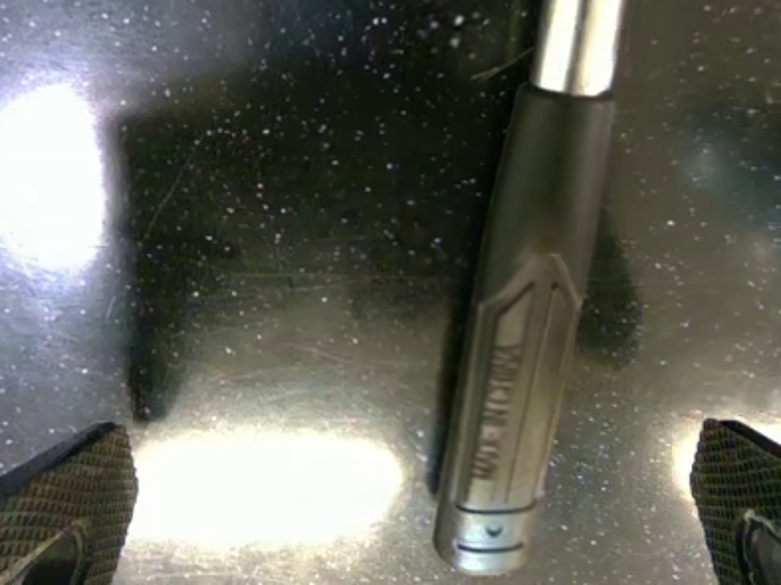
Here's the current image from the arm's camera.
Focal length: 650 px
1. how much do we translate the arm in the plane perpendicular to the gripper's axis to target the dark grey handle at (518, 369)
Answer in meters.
right 0.015 m / up 0.010 m
